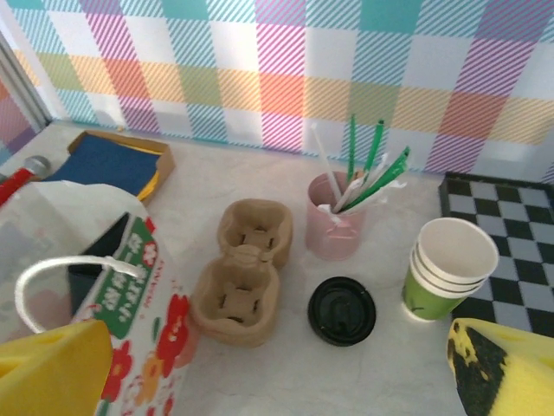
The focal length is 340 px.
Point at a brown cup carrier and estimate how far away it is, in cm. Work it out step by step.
Location: (247, 273)
Edges: (208, 263), (278, 278)
Size in the image = sqrt((278 - 208)**2 + (278 - 263)**2) = 72 px
Physical size ~ 9.8 cm
Distance = focal length * physical size / size in the image = 340 * 9.8 / 72 = 46.3 cm
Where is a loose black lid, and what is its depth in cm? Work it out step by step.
Location: (342, 310)
Edges: (317, 287), (366, 337)
Size in the image = sqrt((366 - 317)**2 + (337 - 287)**2) = 70 px
Physical size ~ 8.9 cm
Distance = focal length * physical size / size in the image = 340 * 8.9 / 70 = 43.2 cm
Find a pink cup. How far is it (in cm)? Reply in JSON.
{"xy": [337, 225], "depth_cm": 48.6}
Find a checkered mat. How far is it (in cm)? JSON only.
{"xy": [502, 204], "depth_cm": 57.5}
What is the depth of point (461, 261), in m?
0.403
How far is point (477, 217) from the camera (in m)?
0.558
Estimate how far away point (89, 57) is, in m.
0.731
